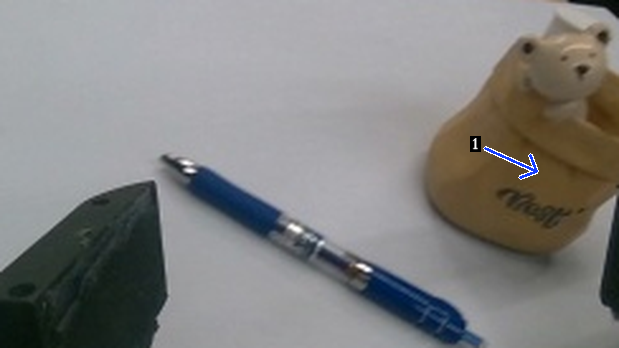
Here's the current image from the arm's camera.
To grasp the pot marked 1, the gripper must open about 7.3 centimetres.
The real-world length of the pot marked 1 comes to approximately 10.5 centimetres.
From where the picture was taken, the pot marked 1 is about 23.2 centimetres away.
